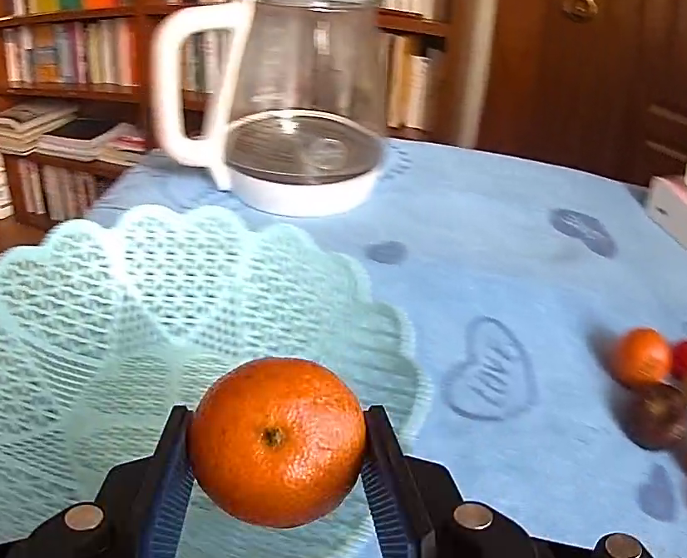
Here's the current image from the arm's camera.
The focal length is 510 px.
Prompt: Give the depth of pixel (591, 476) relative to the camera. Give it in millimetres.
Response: 234mm.

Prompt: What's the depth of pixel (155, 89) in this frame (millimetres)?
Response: 351mm.

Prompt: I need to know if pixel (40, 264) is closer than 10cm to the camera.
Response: No.

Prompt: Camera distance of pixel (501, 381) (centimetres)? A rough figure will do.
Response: 29cm.

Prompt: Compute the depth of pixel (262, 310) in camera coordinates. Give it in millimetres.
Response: 277mm.

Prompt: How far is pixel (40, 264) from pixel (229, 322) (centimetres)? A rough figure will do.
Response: 11cm.

